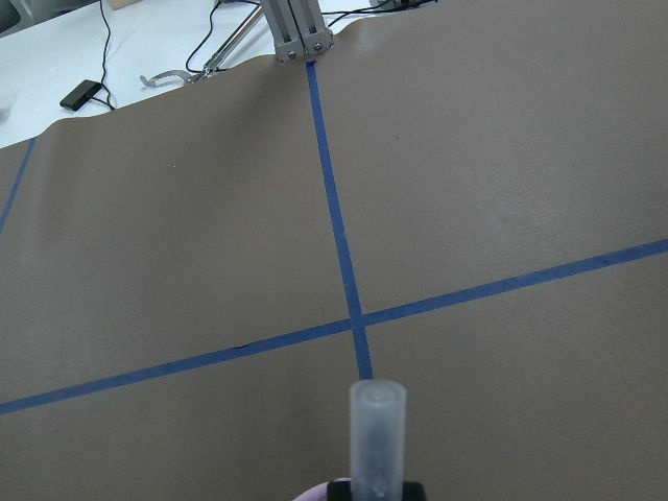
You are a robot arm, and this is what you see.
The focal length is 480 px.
Seen from the camera, of point (282, 469) and point (106, 123) the further one is point (106, 123).
Point (132, 303) appears at a camera distance of 18 inches.
The 3D distance between point (106, 123) and point (282, 469) comes to 20 inches.
Measured from the camera, point (301, 310) is 15 inches away.
